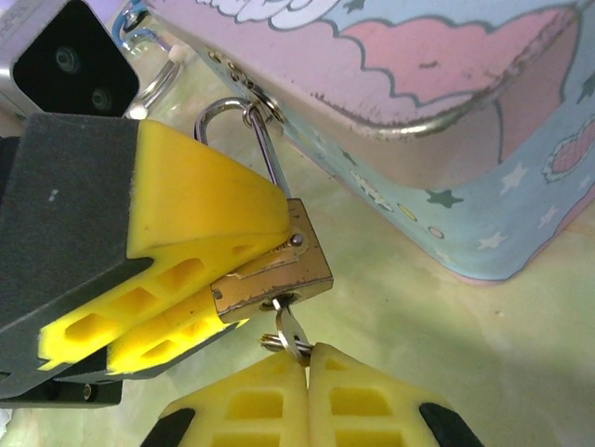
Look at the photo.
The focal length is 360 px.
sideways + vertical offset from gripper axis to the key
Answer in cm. left: 0.4, then up: 1.1
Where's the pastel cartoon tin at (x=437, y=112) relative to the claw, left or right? right
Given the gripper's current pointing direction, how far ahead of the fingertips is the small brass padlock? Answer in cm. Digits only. 0.7
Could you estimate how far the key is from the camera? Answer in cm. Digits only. 8.9
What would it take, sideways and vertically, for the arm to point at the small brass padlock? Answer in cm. left: 0.7, then up: 2.5
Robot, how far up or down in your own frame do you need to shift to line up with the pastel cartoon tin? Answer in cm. up: 6.5
